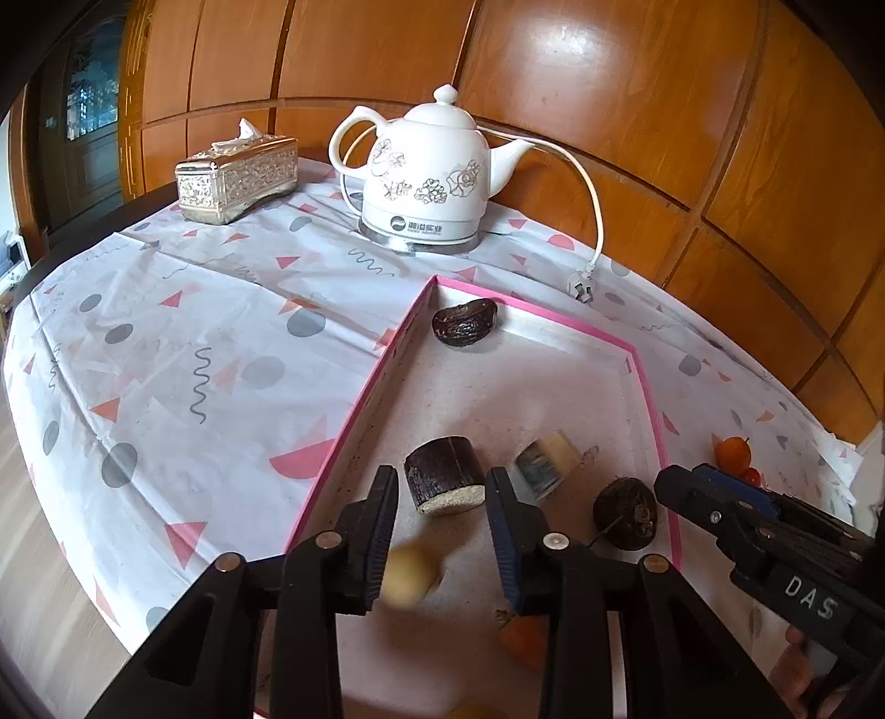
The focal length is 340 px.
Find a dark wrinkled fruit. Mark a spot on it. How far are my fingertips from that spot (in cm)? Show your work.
Where the fingertips would meet: at (438, 474), depth: about 13.1 cm
Dark wrinkled fruit: at (465, 322), depth: about 22.9 cm
Forward = object depth - fingertip depth = 22.9 - 13.1 = 9.8 cm
Right of the fingertips: about 1.8 cm
Down from the fingertips: about -7.8 cm
Straight-line distance = sqrt(forward^2 + right^2 + down^2) = sqrt(9.8^2 + 1.8^2 + (-7.8)^2) = 12.7 cm
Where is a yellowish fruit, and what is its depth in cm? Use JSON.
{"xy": [410, 573], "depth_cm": 13.5}
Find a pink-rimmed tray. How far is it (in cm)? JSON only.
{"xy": [365, 399], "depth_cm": 17.5}
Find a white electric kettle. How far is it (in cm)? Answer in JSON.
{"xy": [426, 177], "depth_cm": 29.7}
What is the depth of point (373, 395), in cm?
18.6
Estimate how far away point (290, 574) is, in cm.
6.2
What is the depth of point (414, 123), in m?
0.278
